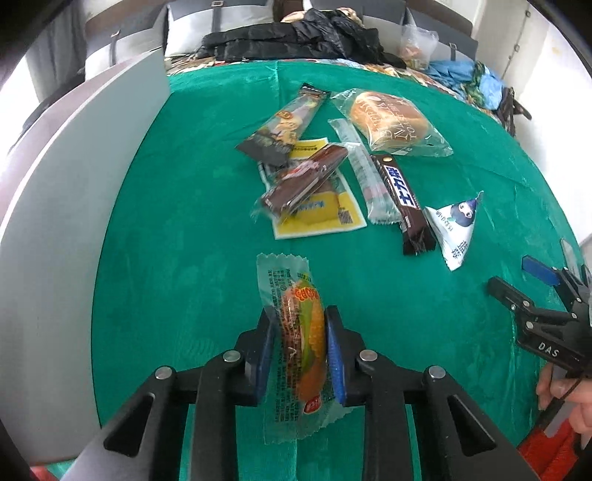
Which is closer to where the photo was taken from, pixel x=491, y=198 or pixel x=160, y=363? pixel x=160, y=363
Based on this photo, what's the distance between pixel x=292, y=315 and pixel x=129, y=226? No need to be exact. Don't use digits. one hundred sixty-two millimetres
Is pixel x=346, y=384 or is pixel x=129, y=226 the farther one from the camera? pixel x=129, y=226
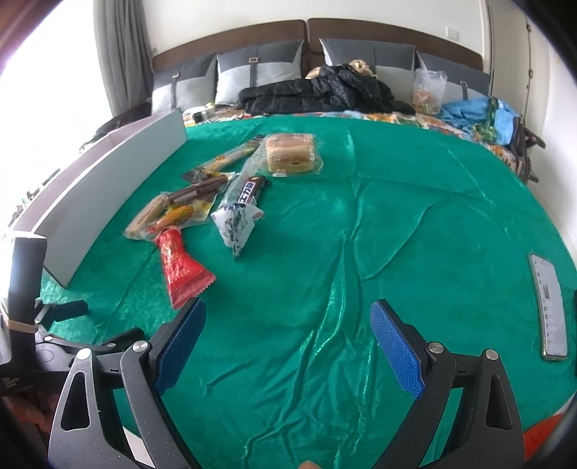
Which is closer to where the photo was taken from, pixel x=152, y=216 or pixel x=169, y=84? pixel x=152, y=216
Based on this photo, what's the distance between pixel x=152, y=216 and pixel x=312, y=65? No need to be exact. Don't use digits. one thousand three hundred ninety millimetres
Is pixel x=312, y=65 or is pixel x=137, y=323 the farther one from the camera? pixel x=312, y=65
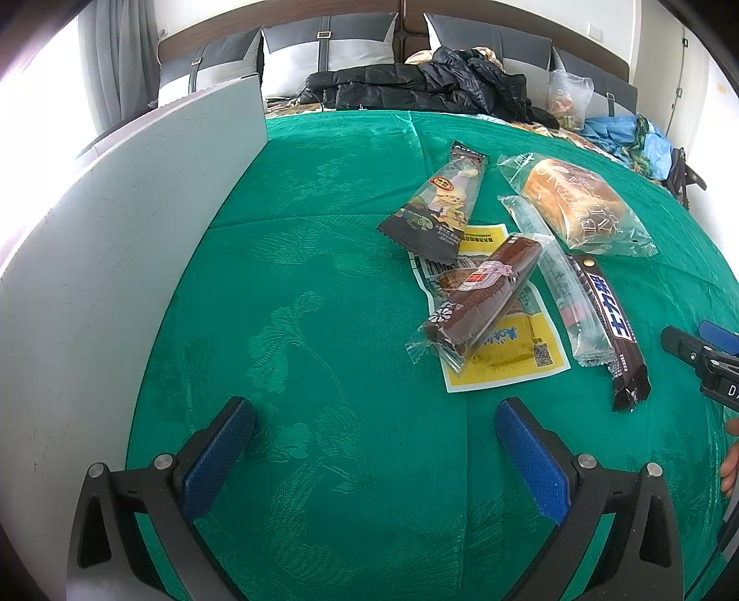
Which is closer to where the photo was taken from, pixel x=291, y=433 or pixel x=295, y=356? pixel x=291, y=433
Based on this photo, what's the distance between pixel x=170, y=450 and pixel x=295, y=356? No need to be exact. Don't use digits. seventy-nine millimetres
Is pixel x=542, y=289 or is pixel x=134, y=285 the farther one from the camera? pixel x=542, y=289
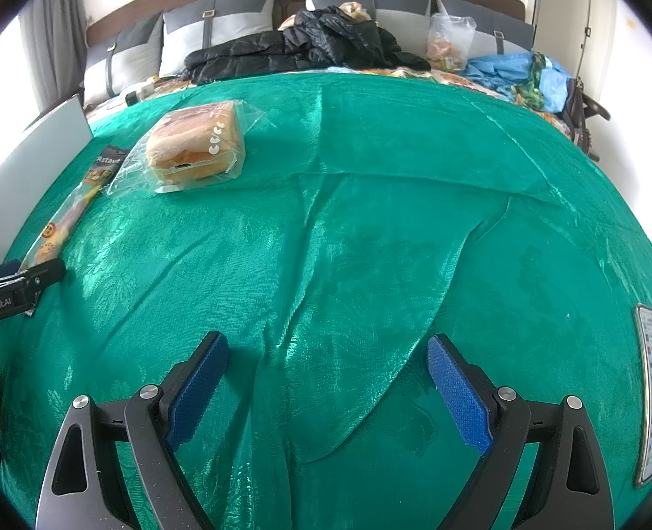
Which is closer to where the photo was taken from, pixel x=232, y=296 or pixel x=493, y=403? pixel x=493, y=403
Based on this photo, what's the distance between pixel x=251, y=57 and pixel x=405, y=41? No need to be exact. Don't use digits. six hundred forty-six millimetres
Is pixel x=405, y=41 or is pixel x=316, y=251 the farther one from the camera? pixel x=405, y=41
